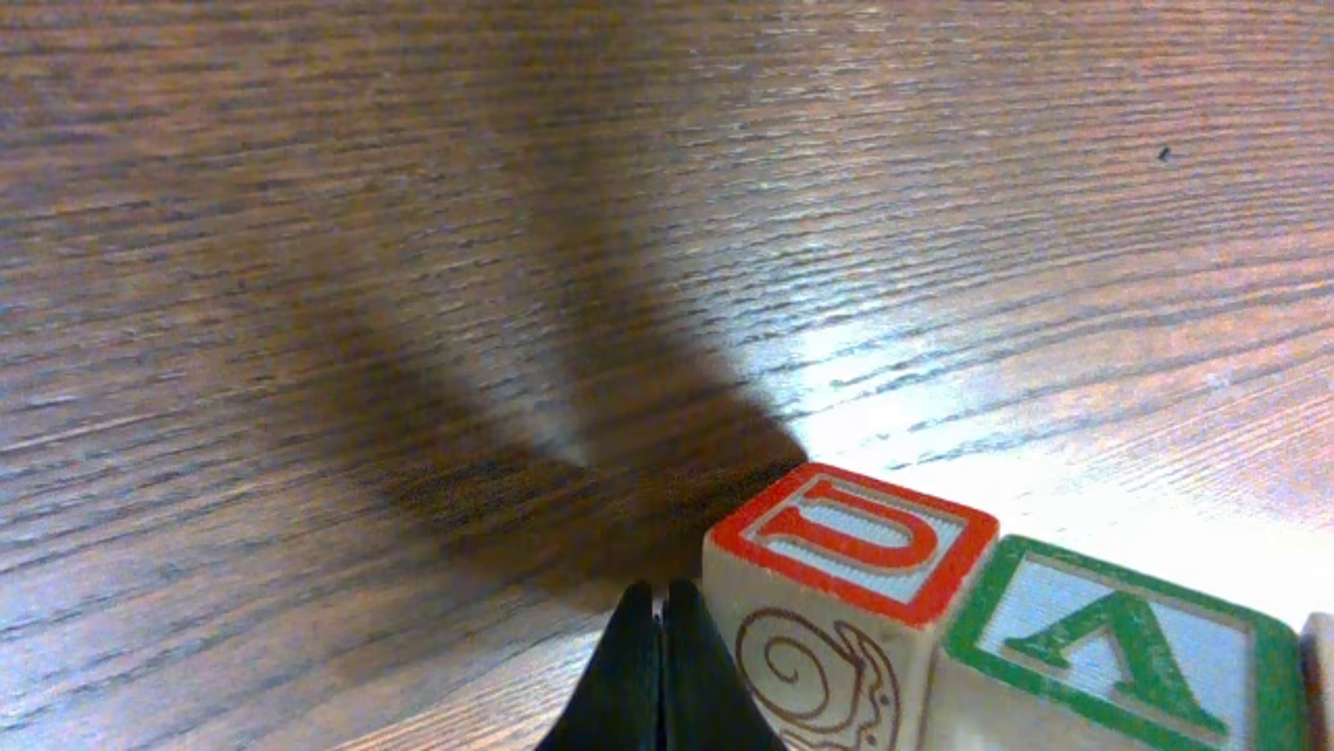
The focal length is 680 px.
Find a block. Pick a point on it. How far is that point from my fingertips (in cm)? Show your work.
Where the fingertips would meet: pixel (662, 617), depth ≈ 9.5 cm
Block: pixel (845, 555), depth ≈ 8.8 cm
Ahead = object depth − fingertip depth = 8.8 − 9.5 = -0.7 cm
Right of the fingertips ≈ 2.4 cm
Down from the fingertips ≈ -1.1 cm
Total distance = √(ahead² + right² + down²) = √((-0.7)² + 2.4² + (-1.1)²) = 2.7 cm
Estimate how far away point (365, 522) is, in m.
0.08
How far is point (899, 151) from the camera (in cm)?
10.1
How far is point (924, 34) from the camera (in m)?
0.10
